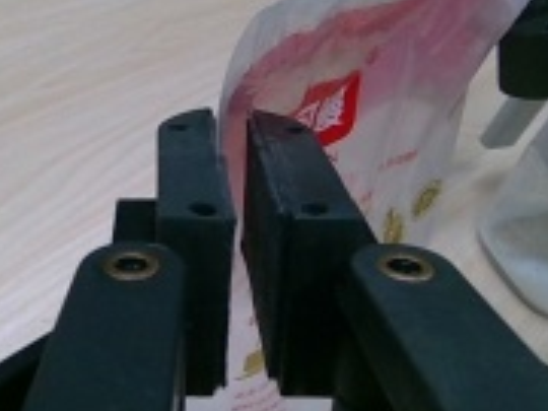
Input: camera to the spot at pixel (111, 299) longer than camera to the pouch located at (369, 108)? Return a boolean.
Output: false
Input: distance camera the spot at pixel (135, 144)
In mm, please. Spell it out.
Output: three hundred seventy-two millimetres
Input: Which one's further back, the spot at pixel (281, 77) or the spot at pixel (342, 193)?
Output: the spot at pixel (281, 77)
Input: What's the distance from my viewpoint to the spot at pixel (28, 144) in mm? Spell it out.
Output: three hundred fifty-four millimetres
Input: How far is the spot at pixel (4, 19) from me, looking through this camera in mm? Spell it out.
Output: four hundred twenty-five millimetres
Input: Let me check the distance from the spot at pixel (369, 263) to the spot at pixel (28, 144). In mm, please. Spell it out.
Output: three hundred fifteen millimetres
Input: So how far away from us is the spot at pixel (369, 263) in this picture in mm? Spell it out.
Output: seventy-seven millimetres
